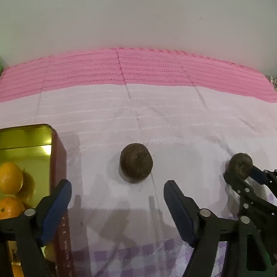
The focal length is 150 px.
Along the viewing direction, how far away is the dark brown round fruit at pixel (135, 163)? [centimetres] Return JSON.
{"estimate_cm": 15.7}
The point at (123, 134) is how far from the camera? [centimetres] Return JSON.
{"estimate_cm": 20.5}
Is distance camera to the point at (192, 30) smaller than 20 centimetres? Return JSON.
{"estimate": false}
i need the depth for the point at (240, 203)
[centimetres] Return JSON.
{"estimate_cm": 14.2}
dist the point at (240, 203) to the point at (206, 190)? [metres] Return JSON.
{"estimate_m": 0.052}
